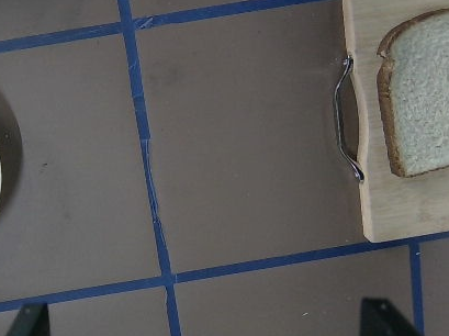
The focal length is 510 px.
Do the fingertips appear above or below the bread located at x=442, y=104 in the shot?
Below.
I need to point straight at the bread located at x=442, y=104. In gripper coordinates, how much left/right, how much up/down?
229 mm right and 46 mm up.
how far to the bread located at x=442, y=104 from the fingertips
371 mm.
